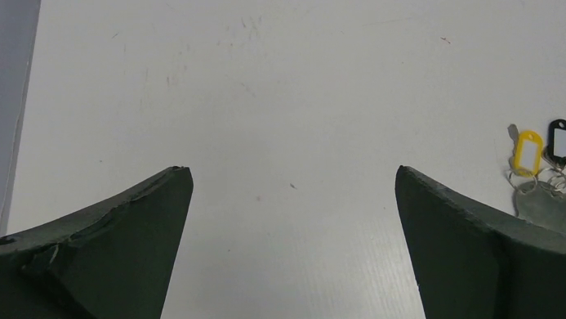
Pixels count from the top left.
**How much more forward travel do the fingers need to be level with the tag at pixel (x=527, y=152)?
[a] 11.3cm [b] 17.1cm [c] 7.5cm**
a

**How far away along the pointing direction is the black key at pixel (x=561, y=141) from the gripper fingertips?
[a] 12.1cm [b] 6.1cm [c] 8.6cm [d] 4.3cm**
a

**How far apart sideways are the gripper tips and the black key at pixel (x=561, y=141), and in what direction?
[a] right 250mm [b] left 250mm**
a

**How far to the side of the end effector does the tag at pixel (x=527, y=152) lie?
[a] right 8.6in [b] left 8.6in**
a

